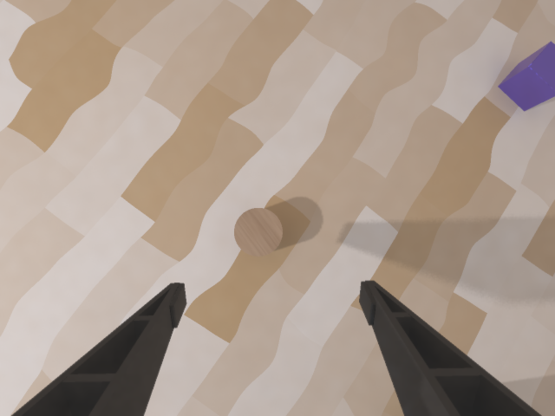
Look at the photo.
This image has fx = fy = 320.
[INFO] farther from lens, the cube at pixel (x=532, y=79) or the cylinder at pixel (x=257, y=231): The cube
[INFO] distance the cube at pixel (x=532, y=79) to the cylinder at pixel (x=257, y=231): 20.5 cm
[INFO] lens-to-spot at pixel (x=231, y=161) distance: 20.5 cm
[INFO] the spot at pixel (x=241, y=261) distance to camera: 19.8 cm
